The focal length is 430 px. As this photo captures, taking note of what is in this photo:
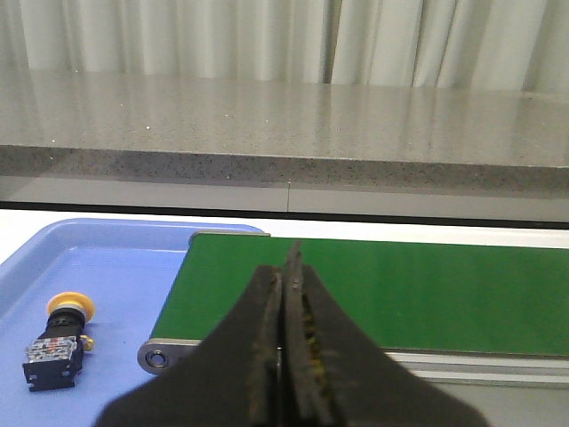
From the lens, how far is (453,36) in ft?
3.709

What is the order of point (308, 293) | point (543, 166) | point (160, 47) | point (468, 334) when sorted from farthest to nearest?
point (160, 47), point (543, 166), point (468, 334), point (308, 293)

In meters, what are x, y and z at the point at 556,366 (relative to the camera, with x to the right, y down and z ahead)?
(0.185, 0.118, 0.299)

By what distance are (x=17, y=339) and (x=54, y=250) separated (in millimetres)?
134

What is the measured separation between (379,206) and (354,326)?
55.4 centimetres

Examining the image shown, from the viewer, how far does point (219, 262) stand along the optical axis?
1.271 feet

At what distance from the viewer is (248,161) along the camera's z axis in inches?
23.11

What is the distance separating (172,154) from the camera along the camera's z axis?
1.908 ft

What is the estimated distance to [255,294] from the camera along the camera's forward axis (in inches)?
3.92

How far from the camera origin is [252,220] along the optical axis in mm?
618

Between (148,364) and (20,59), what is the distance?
3.786ft

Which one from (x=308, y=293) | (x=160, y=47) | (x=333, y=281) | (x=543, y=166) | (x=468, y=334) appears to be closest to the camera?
(x=308, y=293)

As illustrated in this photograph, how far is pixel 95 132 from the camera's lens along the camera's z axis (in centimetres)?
64.7

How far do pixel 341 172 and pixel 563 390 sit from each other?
1.119 feet

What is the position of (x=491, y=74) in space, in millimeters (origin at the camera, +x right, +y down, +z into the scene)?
(559, -324, 1192)

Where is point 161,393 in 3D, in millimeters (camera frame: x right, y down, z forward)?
(-17, 28, 61)

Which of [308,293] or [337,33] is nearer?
[308,293]

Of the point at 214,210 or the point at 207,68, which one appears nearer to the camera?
the point at 214,210

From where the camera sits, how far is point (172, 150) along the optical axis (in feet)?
1.916

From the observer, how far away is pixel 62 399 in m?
0.327

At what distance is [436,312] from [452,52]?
3.236ft

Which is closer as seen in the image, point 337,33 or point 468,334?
point 468,334

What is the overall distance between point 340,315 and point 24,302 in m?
0.436
